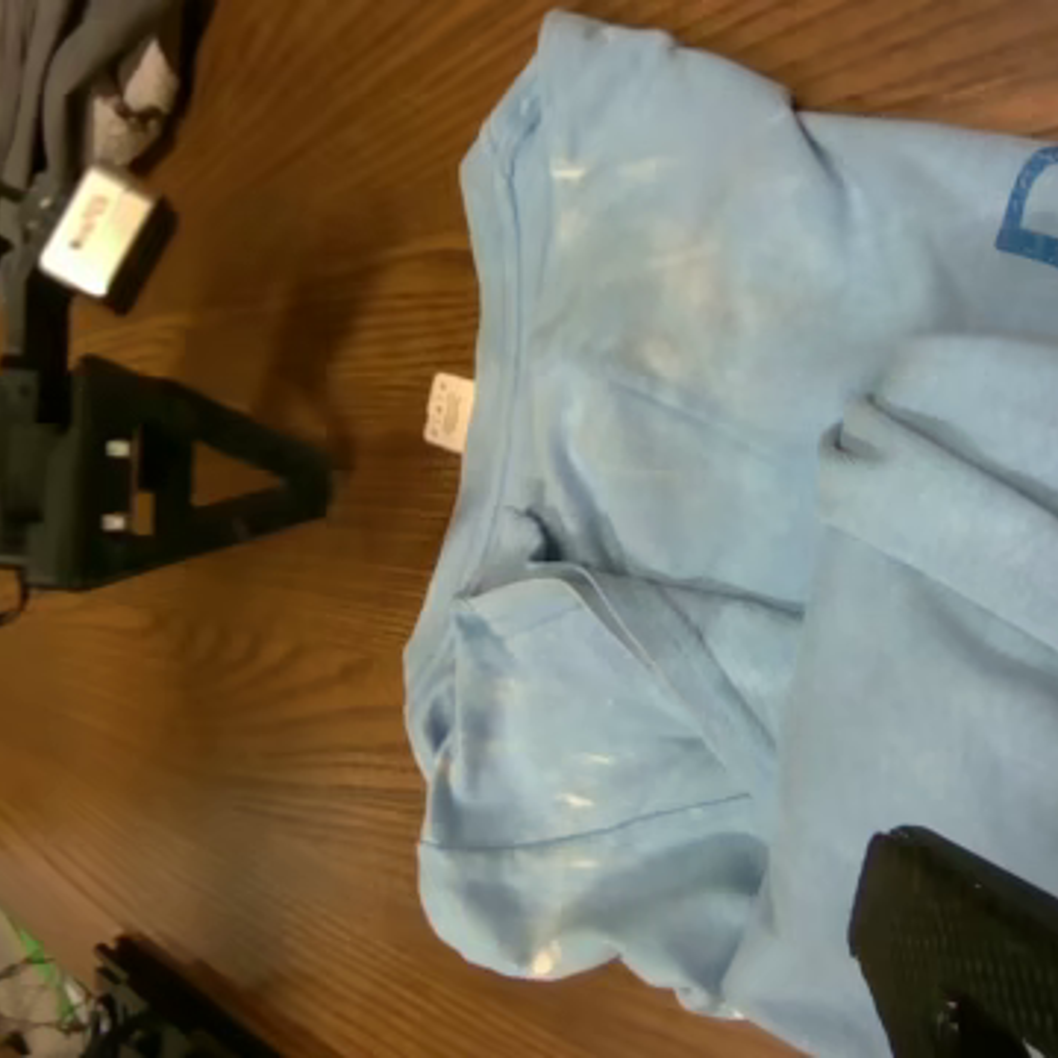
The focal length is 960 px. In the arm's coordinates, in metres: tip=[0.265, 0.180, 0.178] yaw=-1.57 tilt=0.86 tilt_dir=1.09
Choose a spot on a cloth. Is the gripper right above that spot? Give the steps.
Cloth: at (900, 568)
Where the gripper would land: (914, 668)
Error right in the picture ≈ -0.004 m
Error up in the picture ≈ 0.020 m
Picture right, in the arm's axes = (cos(yaw), sin(yaw)) = (cos(-1.57), sin(-1.57)) = (0.001, -1.000)
Picture up, in the arm's axes = (-sin(yaw), cos(yaw)) = (1.000, 0.001)
Move = error right × picture right + error up × picture up = -0.004 × (0.001, -1.000) + 0.020 × (1.000, 0.001) = (0.020, 0.004) m
Goal = tip + move = (0.265, 0.180) + (0.020, 0.004) = (0.285, 0.184) m
Length of the move = √(0.020² + 0.004²) = 0.02040 m
Lined up (within 0.02 m)? 0.02040 ≥ 0.02, so no
